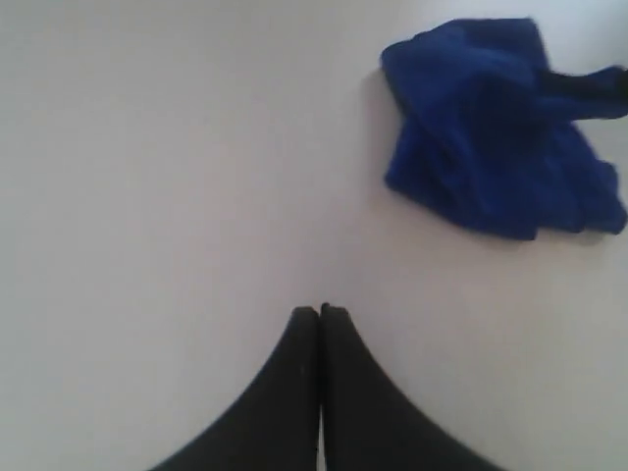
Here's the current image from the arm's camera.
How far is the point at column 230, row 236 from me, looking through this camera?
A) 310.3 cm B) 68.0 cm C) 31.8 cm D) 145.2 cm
C) 31.8 cm
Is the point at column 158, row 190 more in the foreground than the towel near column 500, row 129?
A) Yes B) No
A) Yes
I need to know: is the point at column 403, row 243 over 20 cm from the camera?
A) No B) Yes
B) Yes
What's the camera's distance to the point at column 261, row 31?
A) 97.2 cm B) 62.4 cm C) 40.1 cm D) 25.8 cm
C) 40.1 cm
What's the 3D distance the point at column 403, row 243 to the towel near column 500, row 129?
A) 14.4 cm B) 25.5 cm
A) 14.4 cm
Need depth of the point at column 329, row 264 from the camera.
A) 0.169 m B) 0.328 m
B) 0.328 m
